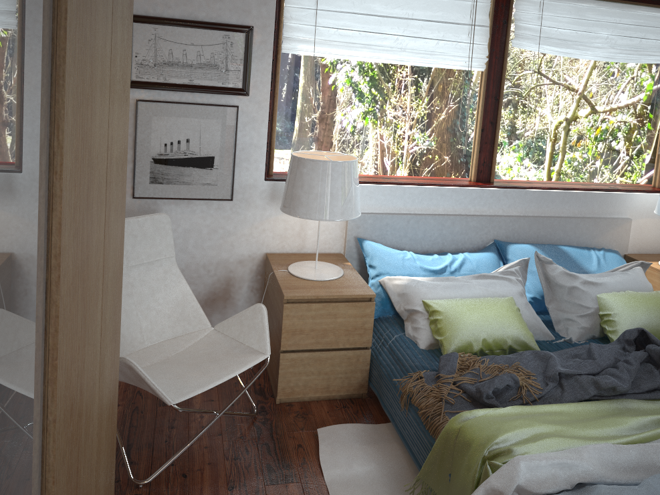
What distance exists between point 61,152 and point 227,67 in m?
2.30

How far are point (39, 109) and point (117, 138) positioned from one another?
68 cm

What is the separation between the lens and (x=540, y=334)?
2940 millimetres

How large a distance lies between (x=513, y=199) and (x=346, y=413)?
1.62 meters

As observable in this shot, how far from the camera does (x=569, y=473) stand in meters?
1.88

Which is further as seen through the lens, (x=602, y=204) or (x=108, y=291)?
(x=602, y=204)

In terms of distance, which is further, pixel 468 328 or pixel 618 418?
pixel 468 328

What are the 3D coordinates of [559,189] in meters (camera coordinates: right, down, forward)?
(1.42, -0.36, 3.59)

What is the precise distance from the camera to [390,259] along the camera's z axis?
10.3ft

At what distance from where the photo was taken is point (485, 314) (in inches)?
108

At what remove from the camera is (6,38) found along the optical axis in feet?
1.61

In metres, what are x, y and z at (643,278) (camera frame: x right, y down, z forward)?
(1.70, 0.16, 3.24)

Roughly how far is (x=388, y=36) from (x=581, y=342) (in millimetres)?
1867

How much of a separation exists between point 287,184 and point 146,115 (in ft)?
2.59

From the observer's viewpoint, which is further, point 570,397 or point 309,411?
point 309,411

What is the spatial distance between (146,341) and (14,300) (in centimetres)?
211

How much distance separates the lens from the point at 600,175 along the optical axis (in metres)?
3.78

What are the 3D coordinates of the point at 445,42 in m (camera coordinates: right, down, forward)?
(0.67, -1.18, 3.23)

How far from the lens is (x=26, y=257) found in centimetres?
63

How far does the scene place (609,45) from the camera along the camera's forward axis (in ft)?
11.4

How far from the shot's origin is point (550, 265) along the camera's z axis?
3156 millimetres

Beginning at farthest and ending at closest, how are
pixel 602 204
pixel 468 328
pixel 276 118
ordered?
pixel 602 204 > pixel 276 118 > pixel 468 328

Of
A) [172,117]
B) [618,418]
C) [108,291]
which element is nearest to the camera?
[108,291]
